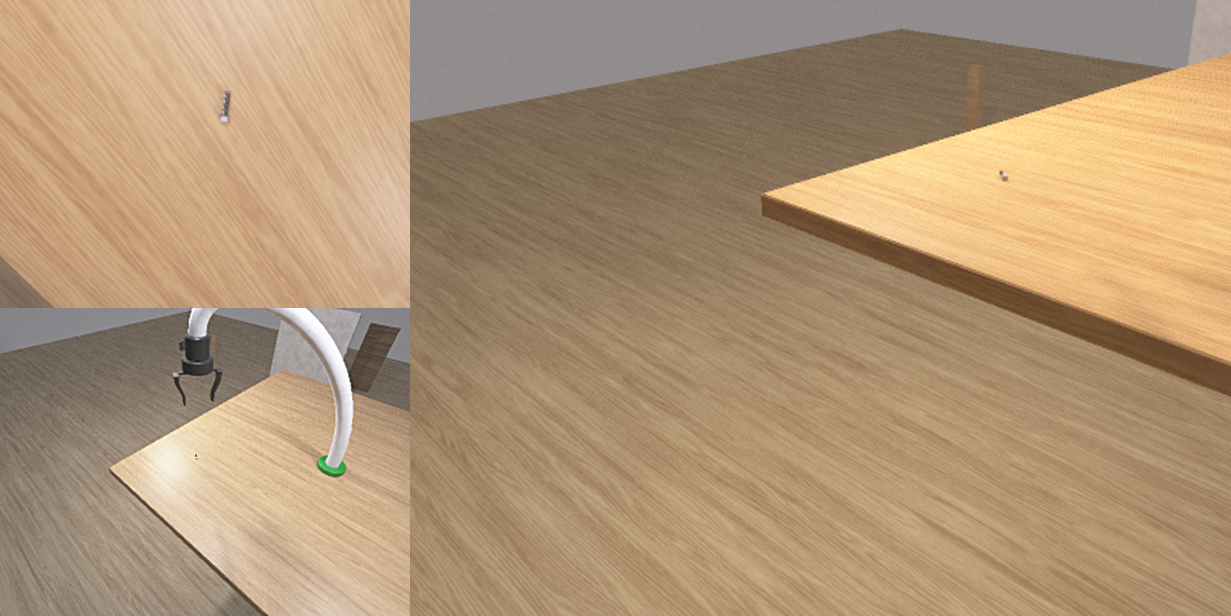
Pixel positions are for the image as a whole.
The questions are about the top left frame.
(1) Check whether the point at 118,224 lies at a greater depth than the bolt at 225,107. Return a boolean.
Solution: true
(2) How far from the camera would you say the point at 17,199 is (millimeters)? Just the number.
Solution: 388
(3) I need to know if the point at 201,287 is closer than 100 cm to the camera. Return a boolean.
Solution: true
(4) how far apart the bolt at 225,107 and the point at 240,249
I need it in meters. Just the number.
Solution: 0.135
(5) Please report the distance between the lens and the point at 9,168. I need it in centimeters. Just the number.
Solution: 37.5
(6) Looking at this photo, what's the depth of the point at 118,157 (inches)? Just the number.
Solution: 14.4
